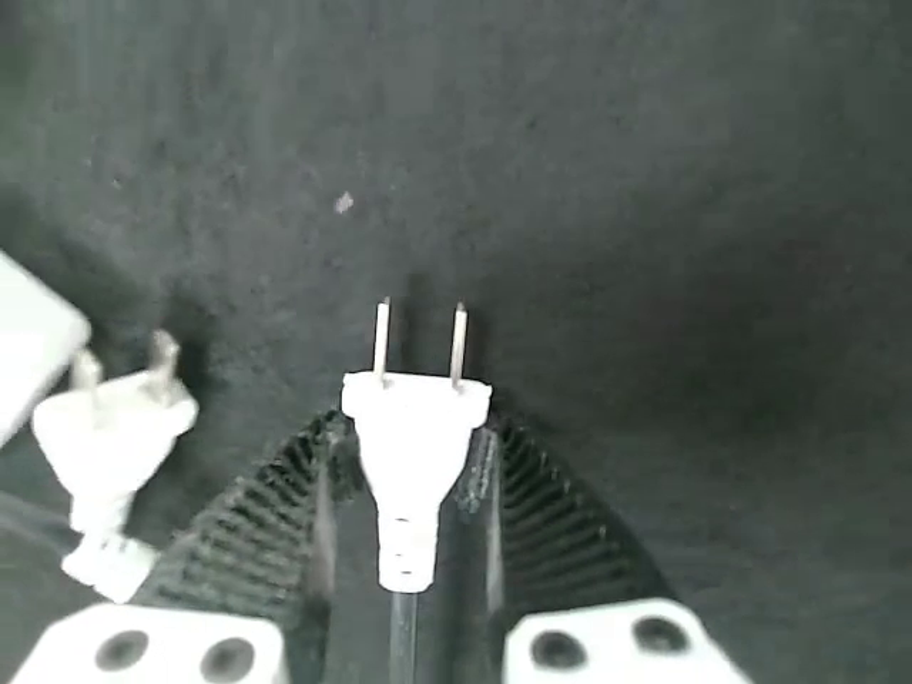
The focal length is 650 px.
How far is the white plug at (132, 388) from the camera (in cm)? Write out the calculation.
Actual span ≈ 3.5 cm
Edge pixels: (65, 488), (169, 335)
Span in pixels = √((169 - 65)² + (488 - 335)²) = 185 px
Depth = focal length · actual span / span in pixels = 650 · 3.5 / 185 = 12.3 cm
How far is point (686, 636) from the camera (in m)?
0.076
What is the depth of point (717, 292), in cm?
11.4
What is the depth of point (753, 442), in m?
0.127
